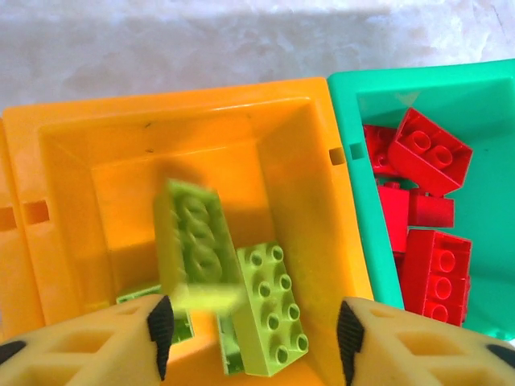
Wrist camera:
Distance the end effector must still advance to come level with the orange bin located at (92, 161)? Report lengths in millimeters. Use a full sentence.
The gripper's remaining advance to be level with the orange bin located at (92, 161) is 75 mm.
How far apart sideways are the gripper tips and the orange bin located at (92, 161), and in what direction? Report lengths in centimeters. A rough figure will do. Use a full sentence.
With respect to the gripper tips, the lateral displacement of the orange bin located at (92, 161) is 8 cm left.
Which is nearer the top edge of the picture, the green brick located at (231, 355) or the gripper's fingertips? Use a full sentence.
The gripper's fingertips are closer to the top edge than the green brick located at (231, 355).
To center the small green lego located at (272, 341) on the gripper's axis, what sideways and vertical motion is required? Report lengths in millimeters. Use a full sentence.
The sideways and vertical offset from the gripper's axis to the small green lego located at (272, 341) is 9 mm right and 65 mm down.
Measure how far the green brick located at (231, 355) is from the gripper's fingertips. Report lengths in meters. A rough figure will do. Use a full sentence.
The green brick located at (231, 355) sits 0.10 m from the gripper's fingertips.
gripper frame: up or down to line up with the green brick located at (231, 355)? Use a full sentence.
In the tool frame, pointing straight at the green brick located at (231, 355) requires the gripper to move down.
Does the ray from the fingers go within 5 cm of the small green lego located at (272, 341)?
no
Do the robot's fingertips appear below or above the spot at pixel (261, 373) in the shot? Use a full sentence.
The robot's fingertips appear above the spot at pixel (261, 373) in the shot.
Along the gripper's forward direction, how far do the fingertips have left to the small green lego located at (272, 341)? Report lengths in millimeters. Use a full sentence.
The forward distance from the fingertips along the gripper's axis to the small green lego located at (272, 341) is 43 mm.
